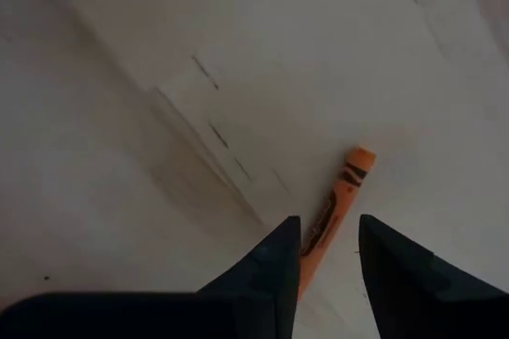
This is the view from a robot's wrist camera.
To land the fingertips on the orange crayon at (338, 192), translate the gripper 0 centimetres right, 1 centimetre up and 1 centimetre forward.
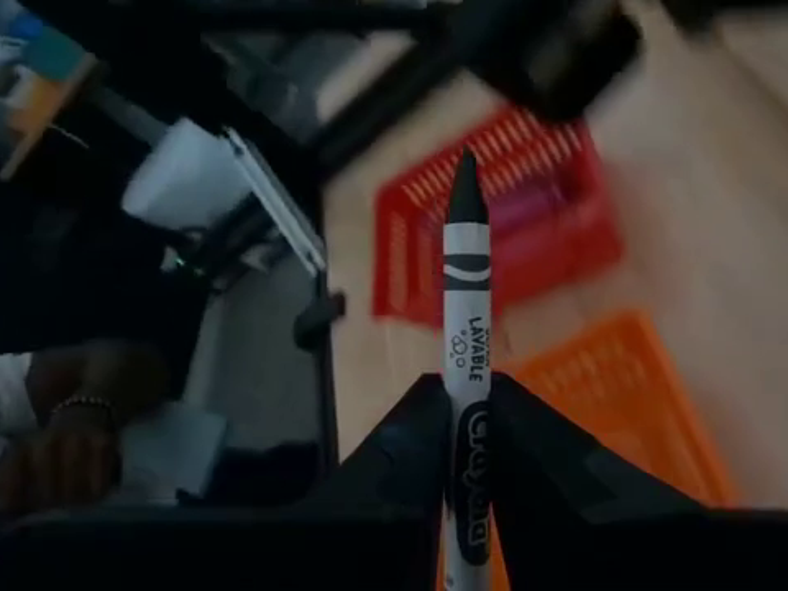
To land the fingertips on the thin grey-white paper-wrapped crayon at (463, 312), translate the gripper 0 centimetres left, 2 centimetres up and 1 centimetre back.
